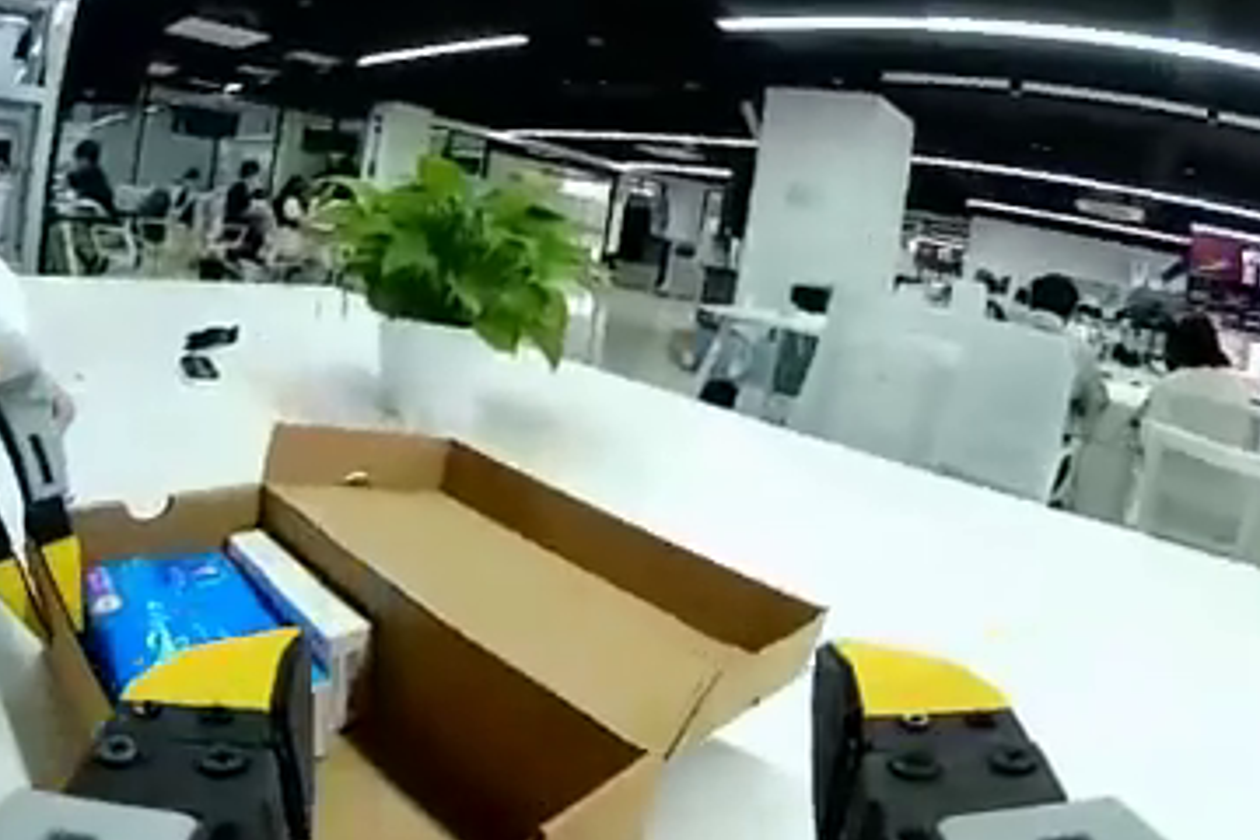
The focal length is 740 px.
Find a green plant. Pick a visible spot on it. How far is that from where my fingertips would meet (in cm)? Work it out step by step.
Where the fingertips would meet: at (597, 617), depth ~ 12.8 cm
Green plant: at (460, 250), depth ~ 88.1 cm
Ahead = object depth - fingertip depth = 88.1 - 12.8 = 75.3 cm
Right of the fingertips ~ -10.1 cm
Down from the fingertips ~ -13.4 cm
Distance = sqrt(ahead**2 + right**2 + down**2) = sqrt(75.3**2 + (-10.1)**2 + (-13.4)**2) = 77.1 cm
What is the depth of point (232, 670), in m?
0.090
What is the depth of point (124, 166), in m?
4.965
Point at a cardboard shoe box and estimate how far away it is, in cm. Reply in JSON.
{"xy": [554, 649], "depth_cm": 31.4}
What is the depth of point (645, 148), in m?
5.304
